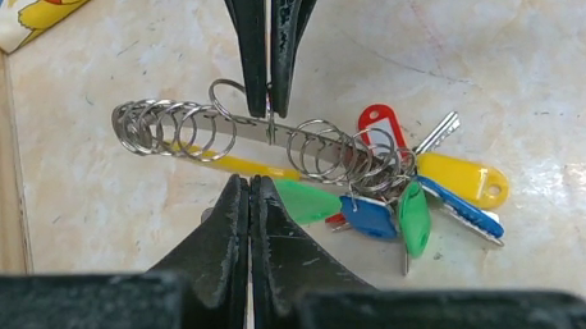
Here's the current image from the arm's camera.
Would the left-right distance between the yellow-tagged key @ 477,183 and the red tag @ 378,118 start shrinking if the yellow-tagged key @ 477,183 rolled toward the left of the picture?
yes
To carry something from the red tag @ 378,118 over to the yellow-tagged key @ 477,183, which direction in the camera image does the arm travel, left or right?
right
If a hook dragged the green tag @ 412,209 horizontally until it reached the nearer side edge of the picture, would it move right or left?
right
If the photo were read like a map with north at the top, which of the red tag @ 378,118 or the yellow-tagged key @ 477,183 would be further north?
the red tag
